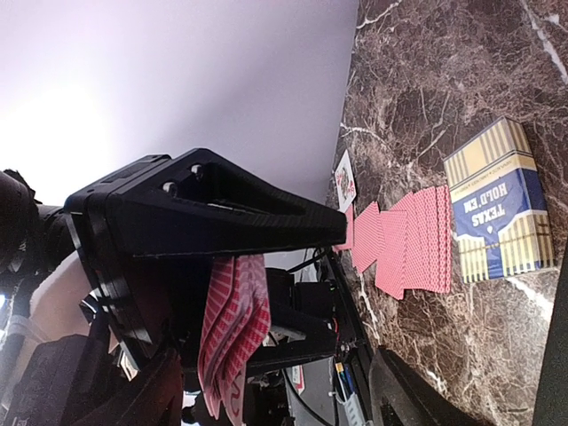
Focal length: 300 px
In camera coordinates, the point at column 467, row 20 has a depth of seventeen centimetres.
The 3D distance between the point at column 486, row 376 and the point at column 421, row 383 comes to fifteen centimetres.
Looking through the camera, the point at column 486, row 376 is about fifteen centimetres away.
